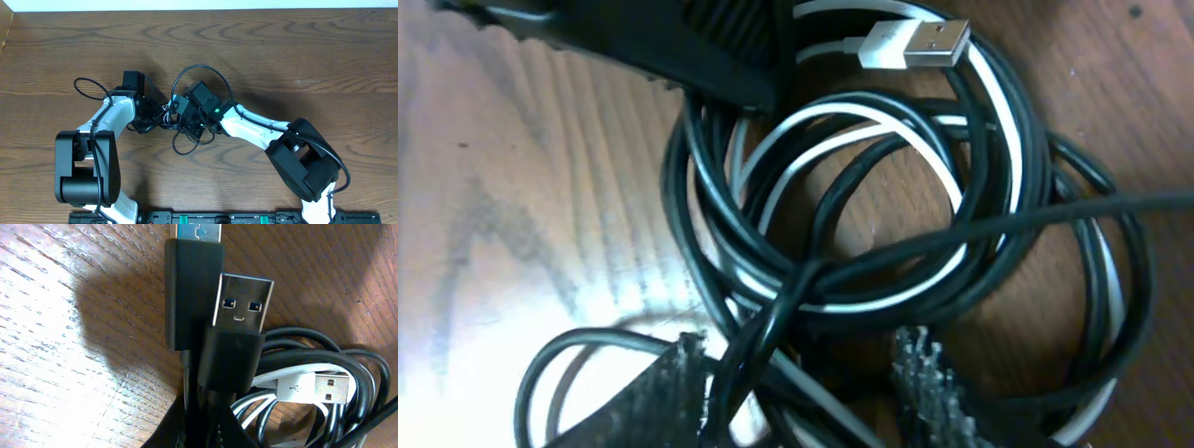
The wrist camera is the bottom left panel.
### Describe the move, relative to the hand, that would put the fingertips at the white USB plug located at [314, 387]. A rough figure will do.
53 mm right, 11 mm up and 2 mm forward in the gripper frame.

